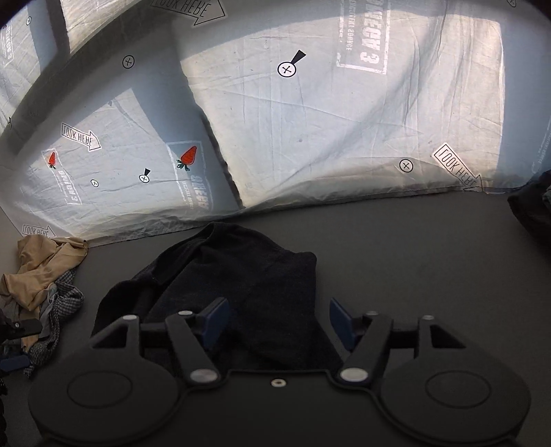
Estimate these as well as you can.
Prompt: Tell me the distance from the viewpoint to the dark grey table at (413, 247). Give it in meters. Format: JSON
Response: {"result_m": 0.414}

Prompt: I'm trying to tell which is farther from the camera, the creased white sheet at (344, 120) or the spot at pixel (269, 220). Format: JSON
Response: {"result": "spot at pixel (269, 220)"}

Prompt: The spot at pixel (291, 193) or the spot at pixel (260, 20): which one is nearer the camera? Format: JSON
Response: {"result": "spot at pixel (260, 20)"}

